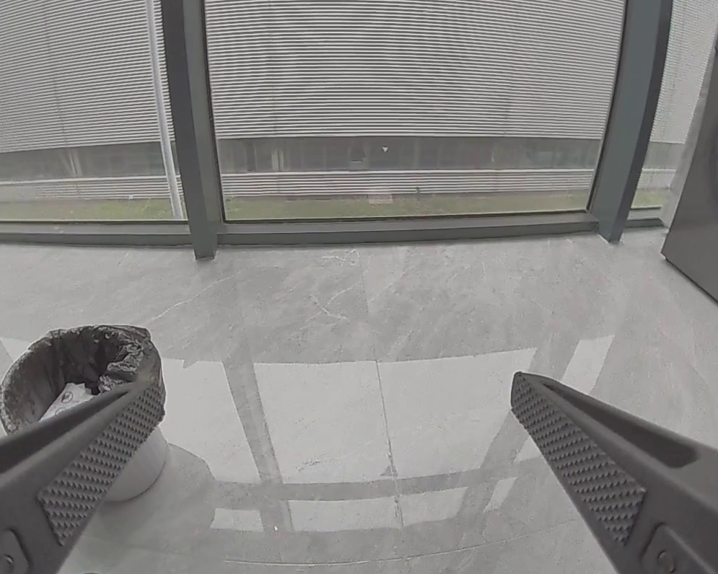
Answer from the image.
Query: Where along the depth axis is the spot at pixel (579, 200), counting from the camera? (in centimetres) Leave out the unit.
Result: 133
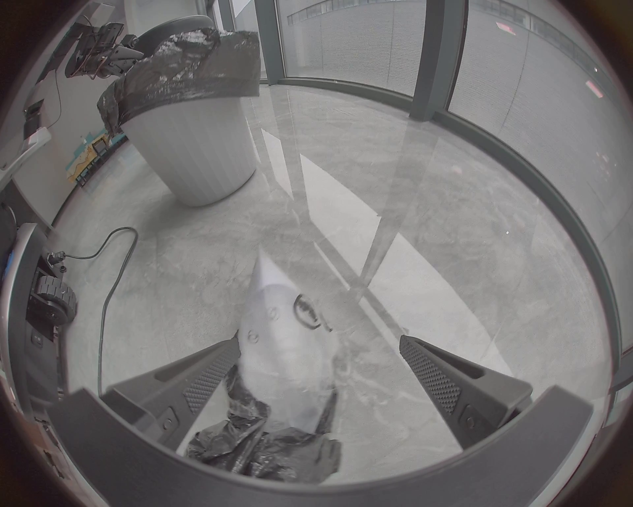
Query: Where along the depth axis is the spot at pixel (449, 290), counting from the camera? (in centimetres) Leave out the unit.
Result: 17
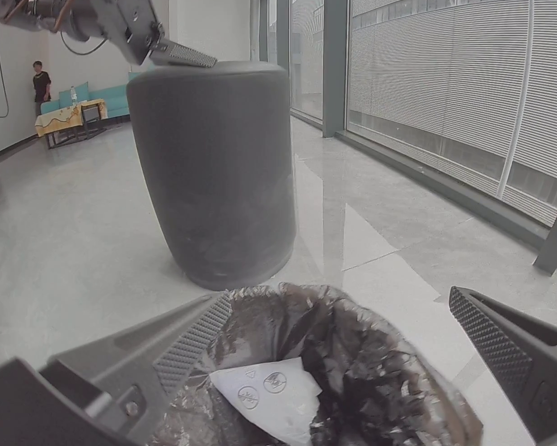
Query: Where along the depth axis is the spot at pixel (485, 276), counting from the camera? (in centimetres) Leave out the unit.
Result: 43
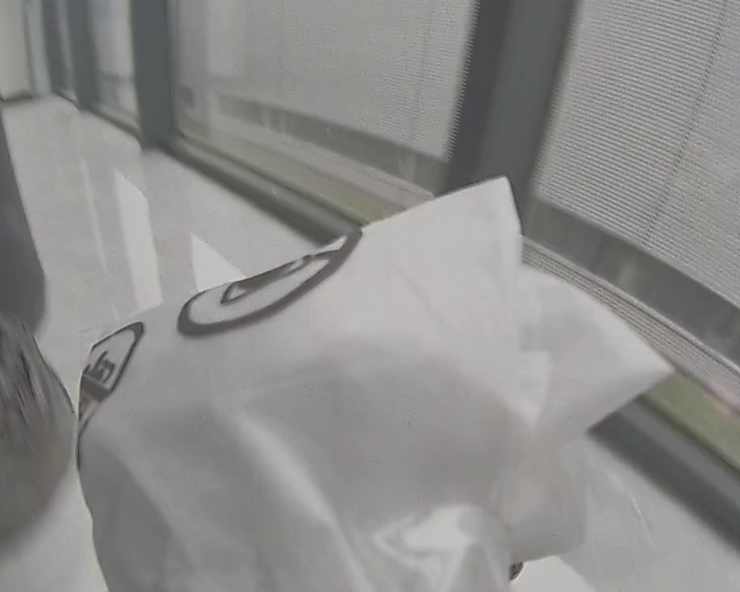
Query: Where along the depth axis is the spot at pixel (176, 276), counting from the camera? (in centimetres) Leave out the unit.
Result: 82
